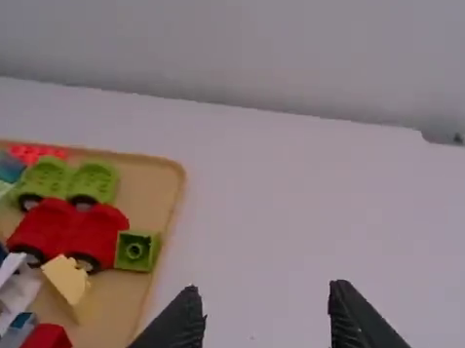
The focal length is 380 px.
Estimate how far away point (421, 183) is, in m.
0.486
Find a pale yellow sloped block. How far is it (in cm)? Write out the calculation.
Position in the image: (66, 280)
Edges: (54, 258), (86, 305)
Span in the image = √((86 - 54)² + (305 - 258)²) = 57 px
Real span ≈ 4.7 cm
Depth = focal length · real span / span in the image = 380 · 4.7 / 57 = 31.3 cm
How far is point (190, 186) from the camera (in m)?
0.439
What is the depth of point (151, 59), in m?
0.564
